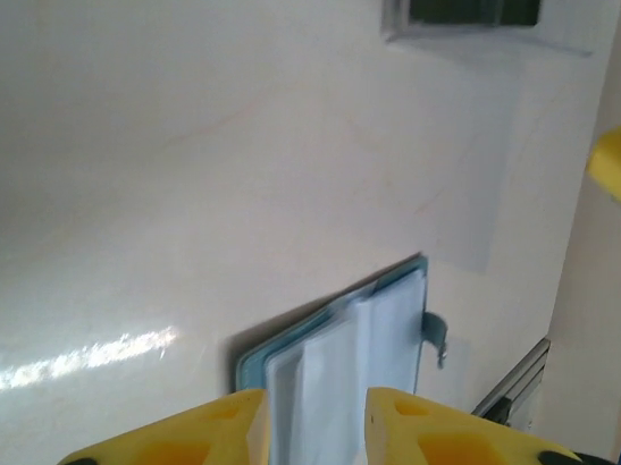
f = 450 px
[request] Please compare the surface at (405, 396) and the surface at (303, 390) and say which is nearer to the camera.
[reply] surface at (405, 396)
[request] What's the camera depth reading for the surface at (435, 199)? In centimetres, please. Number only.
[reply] 28.6
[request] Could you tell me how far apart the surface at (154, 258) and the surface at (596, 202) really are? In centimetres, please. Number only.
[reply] 69.8
